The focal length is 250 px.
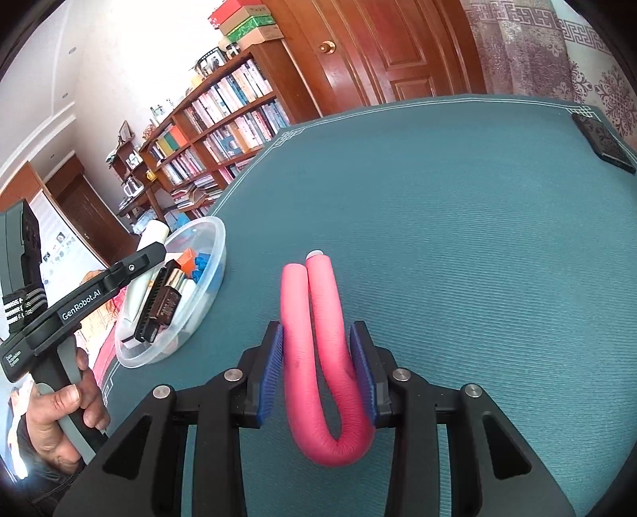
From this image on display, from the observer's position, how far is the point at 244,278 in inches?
9.61

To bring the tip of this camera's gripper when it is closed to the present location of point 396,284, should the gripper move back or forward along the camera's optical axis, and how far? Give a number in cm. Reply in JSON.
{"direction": "forward", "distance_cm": 3.5}

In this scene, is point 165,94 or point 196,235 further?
point 165,94

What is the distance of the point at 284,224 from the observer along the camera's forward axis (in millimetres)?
274

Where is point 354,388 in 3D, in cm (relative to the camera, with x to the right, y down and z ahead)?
(1.7, 5.3, 9.6)

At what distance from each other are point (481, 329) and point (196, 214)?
7.720 ft

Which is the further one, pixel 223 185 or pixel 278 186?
pixel 223 185

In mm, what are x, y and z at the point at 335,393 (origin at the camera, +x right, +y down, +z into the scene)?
(10, 56, 98)

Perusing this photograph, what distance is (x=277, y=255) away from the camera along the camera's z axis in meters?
0.24

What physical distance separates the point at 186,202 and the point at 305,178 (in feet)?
6.41

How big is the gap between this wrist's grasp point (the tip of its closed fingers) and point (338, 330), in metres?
0.02

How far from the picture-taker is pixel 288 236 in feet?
0.84

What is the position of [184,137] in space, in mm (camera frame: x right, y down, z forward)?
(-879, -872, 1318)

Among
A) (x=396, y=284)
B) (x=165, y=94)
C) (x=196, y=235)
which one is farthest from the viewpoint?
(x=165, y=94)

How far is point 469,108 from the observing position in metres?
0.28

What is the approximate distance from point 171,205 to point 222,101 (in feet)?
4.47

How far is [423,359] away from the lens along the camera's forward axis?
12.5cm

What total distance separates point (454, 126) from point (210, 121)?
1.44m

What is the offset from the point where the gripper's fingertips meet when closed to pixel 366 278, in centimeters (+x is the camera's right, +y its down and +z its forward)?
(3.7, -2.7, 5.0)

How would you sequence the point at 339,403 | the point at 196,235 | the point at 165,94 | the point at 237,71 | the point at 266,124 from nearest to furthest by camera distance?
the point at 339,403, the point at 196,235, the point at 237,71, the point at 266,124, the point at 165,94

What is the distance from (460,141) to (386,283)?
0.22 m

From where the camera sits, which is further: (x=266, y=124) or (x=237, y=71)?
(x=266, y=124)

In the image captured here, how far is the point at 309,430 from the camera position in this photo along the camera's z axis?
0.08m

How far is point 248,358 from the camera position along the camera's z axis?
0.287 feet

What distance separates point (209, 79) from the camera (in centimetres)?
90.3

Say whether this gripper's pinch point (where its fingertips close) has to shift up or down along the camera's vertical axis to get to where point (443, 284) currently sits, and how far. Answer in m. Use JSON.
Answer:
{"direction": "up", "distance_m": 0.024}

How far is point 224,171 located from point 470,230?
1651mm
